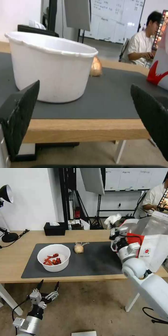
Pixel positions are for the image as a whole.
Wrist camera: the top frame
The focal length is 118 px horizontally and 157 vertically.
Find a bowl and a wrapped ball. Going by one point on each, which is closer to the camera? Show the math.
Bowl: at (51, 70), depth ≈ 24.0 cm
Wrapped ball: at (96, 69), depth ≈ 47.5 cm
Compare the depths: 24.0 < 47.5
Closer: bowl
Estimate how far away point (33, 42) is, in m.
0.384
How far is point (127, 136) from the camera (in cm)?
27.6
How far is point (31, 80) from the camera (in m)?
0.250
